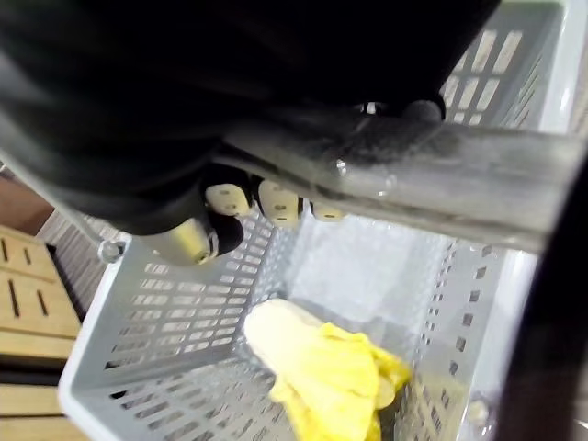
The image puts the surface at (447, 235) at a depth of 2.4 inches.
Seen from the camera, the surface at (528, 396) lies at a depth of 5.0 inches.
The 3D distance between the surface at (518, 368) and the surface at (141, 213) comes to 6.4 inches.
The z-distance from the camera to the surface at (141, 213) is 2.8 inches.
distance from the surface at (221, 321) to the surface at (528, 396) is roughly 11.5 inches
